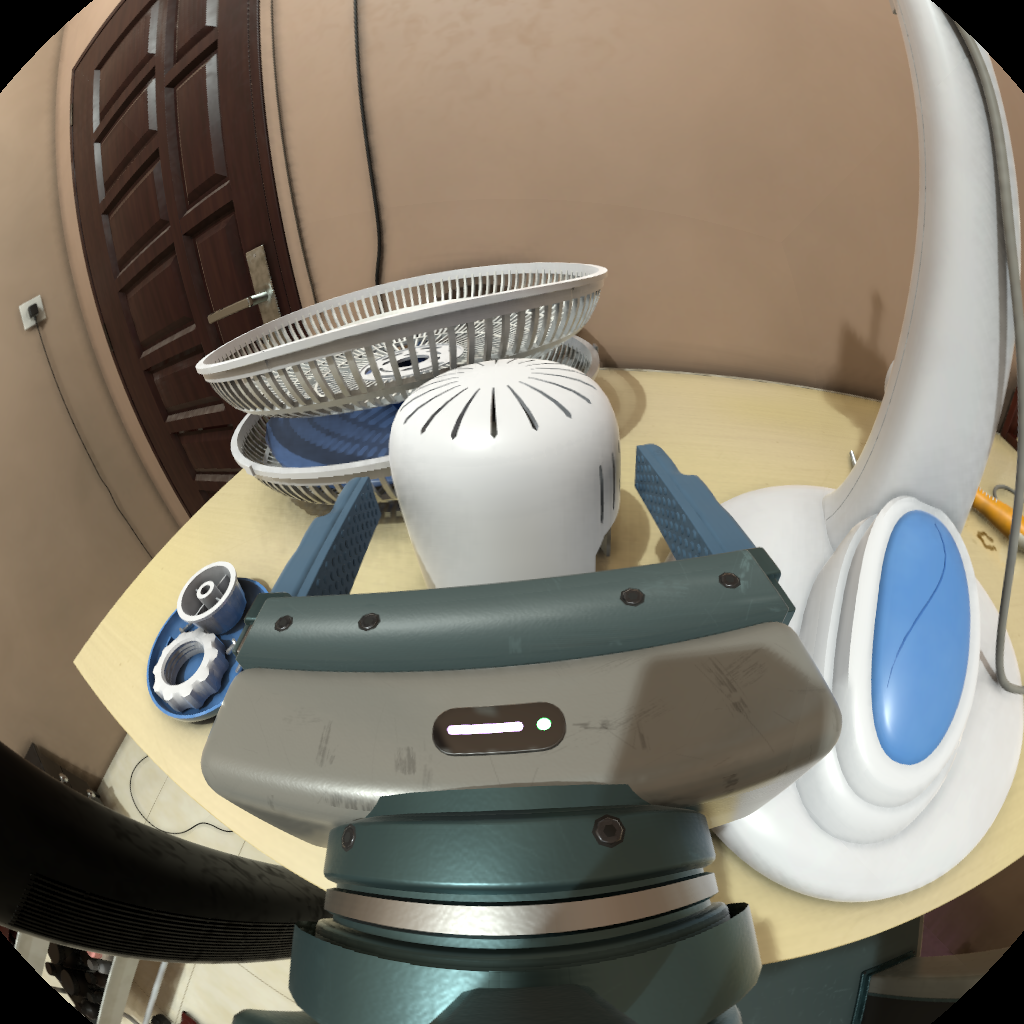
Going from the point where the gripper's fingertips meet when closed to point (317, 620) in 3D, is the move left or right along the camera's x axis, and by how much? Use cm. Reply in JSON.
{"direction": "left", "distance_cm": 3.6}

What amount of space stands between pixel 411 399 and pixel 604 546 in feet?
0.454

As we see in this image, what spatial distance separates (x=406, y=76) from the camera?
27.5 cm

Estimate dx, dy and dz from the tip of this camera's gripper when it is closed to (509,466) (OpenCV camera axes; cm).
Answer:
(0.3, -0.2, -3.6)

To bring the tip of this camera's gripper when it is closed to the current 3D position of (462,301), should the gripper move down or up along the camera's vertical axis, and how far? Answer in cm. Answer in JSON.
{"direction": "up", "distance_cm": 8.7}

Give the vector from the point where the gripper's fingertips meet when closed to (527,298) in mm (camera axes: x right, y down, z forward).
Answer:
(12, -100, 27)

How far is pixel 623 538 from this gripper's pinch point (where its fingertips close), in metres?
0.111

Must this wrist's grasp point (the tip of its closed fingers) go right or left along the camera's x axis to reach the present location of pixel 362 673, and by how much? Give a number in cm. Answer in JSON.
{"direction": "left", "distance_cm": 2.3}

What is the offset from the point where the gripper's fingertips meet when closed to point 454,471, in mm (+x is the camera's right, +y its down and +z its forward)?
(-16, 0, -33)

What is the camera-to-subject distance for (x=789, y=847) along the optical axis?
0.260 ft

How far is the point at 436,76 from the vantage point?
274mm

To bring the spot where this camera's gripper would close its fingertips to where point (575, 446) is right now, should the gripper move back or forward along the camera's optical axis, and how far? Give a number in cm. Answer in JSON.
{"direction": "back", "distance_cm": 3.1}

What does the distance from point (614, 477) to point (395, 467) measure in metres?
0.086

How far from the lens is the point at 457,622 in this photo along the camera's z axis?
0.231ft

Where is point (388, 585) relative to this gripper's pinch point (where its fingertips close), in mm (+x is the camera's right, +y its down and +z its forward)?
(-71, 58, 67)

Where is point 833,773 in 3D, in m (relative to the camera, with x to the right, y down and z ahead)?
(0.110, 0.090, 0.083)

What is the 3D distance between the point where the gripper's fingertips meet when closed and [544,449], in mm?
38

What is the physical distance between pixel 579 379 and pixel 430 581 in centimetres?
11.1

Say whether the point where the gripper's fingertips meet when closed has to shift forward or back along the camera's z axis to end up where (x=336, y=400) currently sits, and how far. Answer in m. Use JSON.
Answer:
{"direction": "forward", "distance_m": 0.035}

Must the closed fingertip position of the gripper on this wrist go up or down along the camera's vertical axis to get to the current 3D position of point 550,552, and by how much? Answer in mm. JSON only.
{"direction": "down", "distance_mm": 28}
